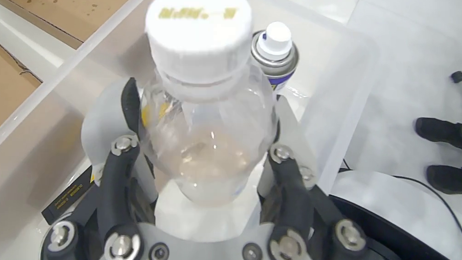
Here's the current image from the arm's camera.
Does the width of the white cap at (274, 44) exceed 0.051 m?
No.
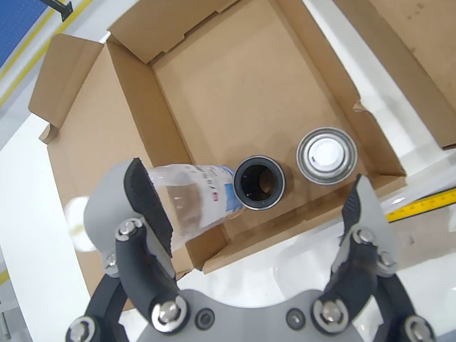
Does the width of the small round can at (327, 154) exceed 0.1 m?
No.
